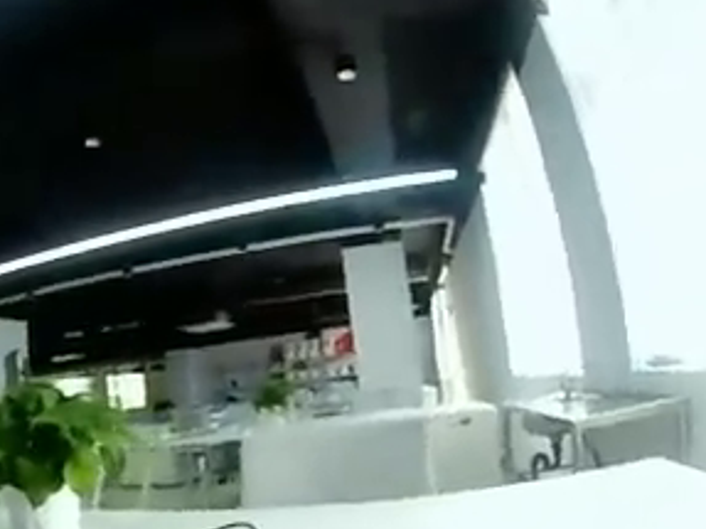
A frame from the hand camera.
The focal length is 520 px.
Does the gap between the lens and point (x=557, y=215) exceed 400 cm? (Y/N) N.
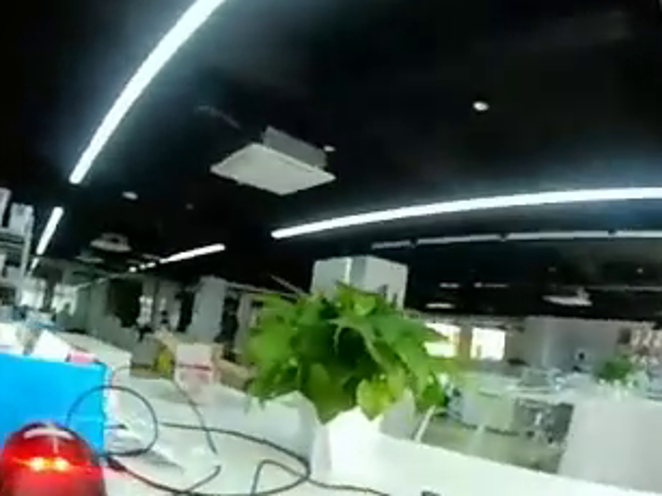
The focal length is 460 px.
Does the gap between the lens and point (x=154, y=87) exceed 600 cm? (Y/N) N.
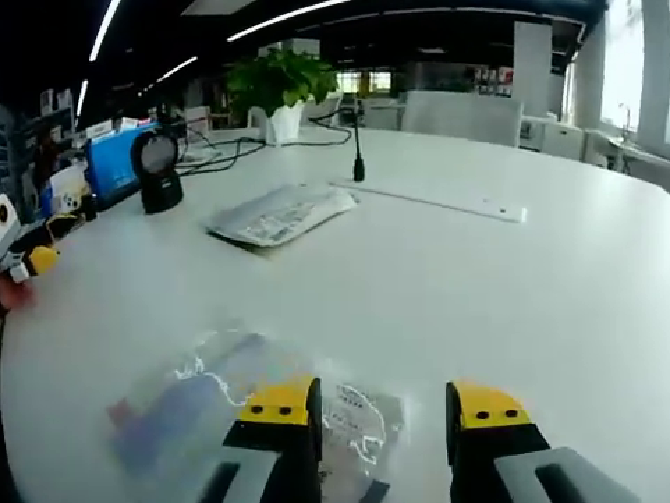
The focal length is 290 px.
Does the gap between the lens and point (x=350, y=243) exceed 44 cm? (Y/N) N.
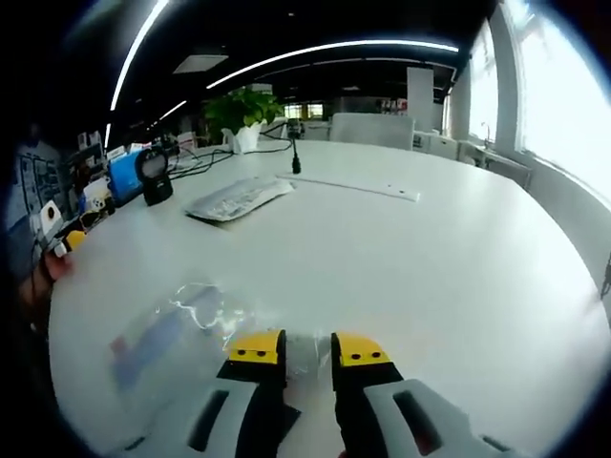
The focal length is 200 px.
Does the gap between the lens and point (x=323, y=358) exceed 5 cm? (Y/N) Y.
